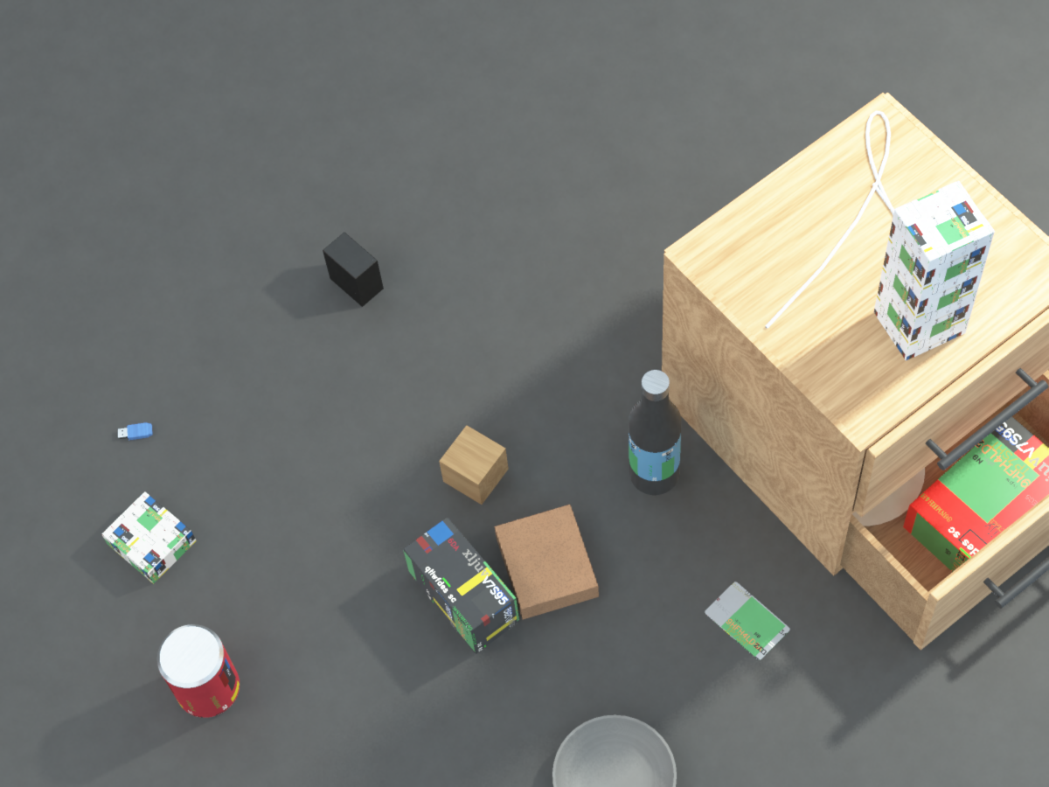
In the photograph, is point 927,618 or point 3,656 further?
point 3,656

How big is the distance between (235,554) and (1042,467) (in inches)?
37.31

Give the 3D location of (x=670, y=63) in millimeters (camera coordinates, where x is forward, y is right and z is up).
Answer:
(2707, 195, 441)

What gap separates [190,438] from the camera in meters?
2.48

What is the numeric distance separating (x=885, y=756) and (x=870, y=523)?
27.3 centimetres

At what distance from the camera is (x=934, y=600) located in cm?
216.9

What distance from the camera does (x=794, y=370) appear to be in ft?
6.92

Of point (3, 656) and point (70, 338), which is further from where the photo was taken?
point (70, 338)

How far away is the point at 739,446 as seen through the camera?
235.2cm

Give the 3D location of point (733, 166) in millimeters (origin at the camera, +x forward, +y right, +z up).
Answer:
(2625, 272, 294)

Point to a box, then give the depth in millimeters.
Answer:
(932, 269), 1952 millimeters

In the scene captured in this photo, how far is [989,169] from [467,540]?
856 millimetres

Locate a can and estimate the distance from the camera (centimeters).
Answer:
(198,671), 222.2 centimeters

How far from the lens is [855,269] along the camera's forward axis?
216.4 cm

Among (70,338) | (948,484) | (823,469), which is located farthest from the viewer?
(70,338)

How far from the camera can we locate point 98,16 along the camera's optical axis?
279.5cm

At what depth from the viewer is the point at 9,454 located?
97.79 inches

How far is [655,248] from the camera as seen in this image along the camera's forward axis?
2573mm

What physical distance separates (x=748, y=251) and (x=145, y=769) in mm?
892
